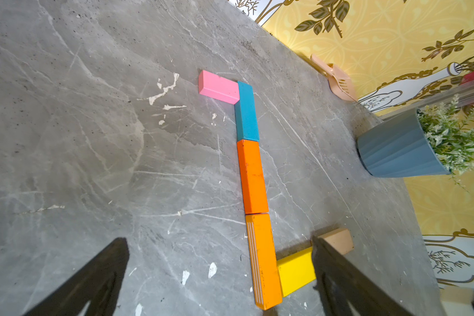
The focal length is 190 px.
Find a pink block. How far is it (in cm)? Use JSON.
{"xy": [215, 86], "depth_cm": 25.9}
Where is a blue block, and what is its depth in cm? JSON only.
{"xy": [245, 110], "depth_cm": 27.6}
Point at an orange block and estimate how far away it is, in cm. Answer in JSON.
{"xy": [253, 185], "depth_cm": 23.9}
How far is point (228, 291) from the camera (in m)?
0.194
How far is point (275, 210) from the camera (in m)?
0.263
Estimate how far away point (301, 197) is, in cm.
30.0
